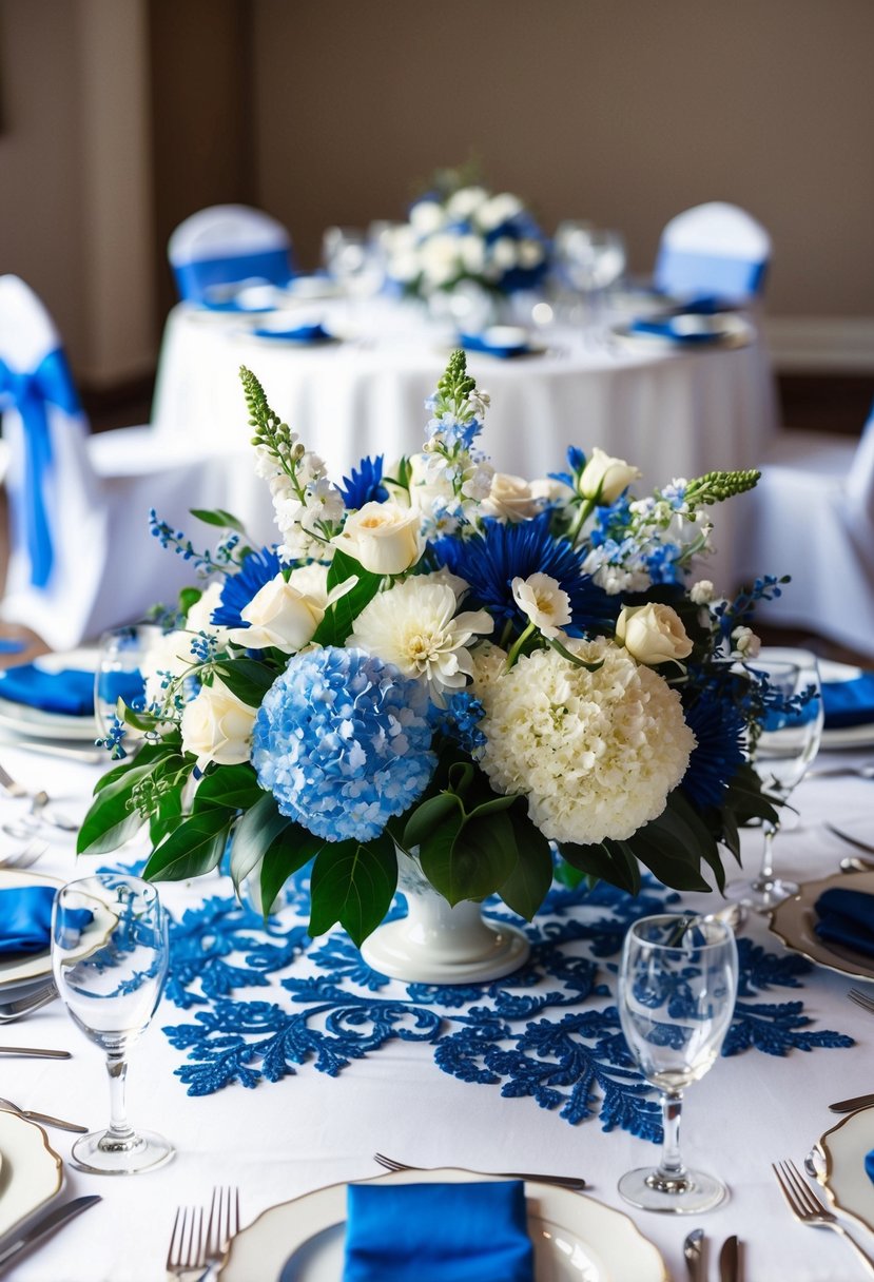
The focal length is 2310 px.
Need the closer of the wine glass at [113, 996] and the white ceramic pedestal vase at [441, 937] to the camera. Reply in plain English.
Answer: Weighing the wine glass at [113, 996] against the white ceramic pedestal vase at [441, 937] for camera distance, the nearer is the wine glass.
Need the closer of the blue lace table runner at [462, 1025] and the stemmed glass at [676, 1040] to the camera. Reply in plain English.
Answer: Weighing the blue lace table runner at [462, 1025] against the stemmed glass at [676, 1040] for camera distance, the nearer is the stemmed glass.
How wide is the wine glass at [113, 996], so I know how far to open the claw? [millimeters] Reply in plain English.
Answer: The width across the wine glass at [113, 996] works out to 61 mm.
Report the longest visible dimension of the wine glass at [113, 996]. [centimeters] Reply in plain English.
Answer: Taking its longest dimension, the wine glass at [113, 996] measures about 18.8 cm.
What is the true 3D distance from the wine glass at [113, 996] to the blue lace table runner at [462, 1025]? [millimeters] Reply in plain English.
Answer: The vector from the wine glass at [113, 996] to the blue lace table runner at [462, 1025] has a length of 299 mm.
